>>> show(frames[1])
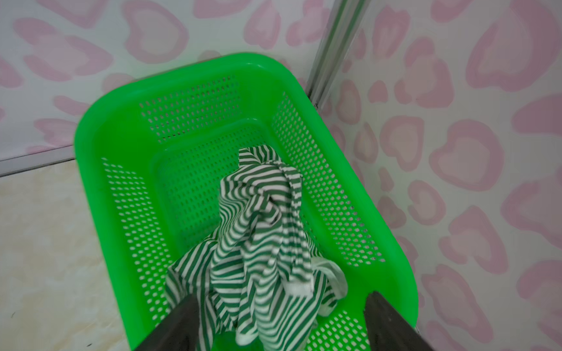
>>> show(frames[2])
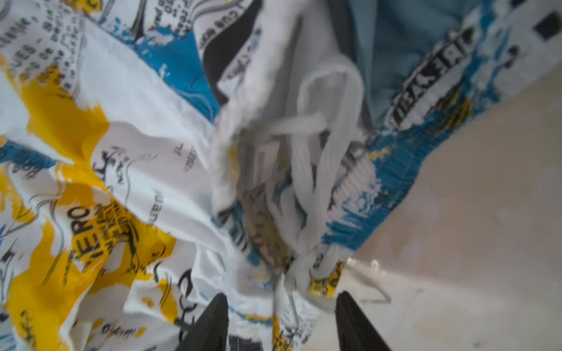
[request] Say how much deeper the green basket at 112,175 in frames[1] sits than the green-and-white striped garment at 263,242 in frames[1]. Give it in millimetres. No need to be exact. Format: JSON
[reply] {"answer_mm": 32}
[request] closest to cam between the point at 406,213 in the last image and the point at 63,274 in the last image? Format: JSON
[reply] {"answer": "point at 406,213 in the last image"}
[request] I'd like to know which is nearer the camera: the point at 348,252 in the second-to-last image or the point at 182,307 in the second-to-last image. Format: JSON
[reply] {"answer": "point at 182,307 in the second-to-last image"}
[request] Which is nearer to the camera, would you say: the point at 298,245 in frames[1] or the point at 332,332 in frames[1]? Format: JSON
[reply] {"answer": "point at 298,245 in frames[1]"}
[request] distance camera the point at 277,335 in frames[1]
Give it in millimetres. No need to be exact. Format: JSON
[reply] {"answer_mm": 213}
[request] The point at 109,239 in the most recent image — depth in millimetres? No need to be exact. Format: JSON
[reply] {"answer_mm": 128}
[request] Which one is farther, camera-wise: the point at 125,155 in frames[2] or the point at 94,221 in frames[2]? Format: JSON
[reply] {"answer": "point at 94,221 in frames[2]"}
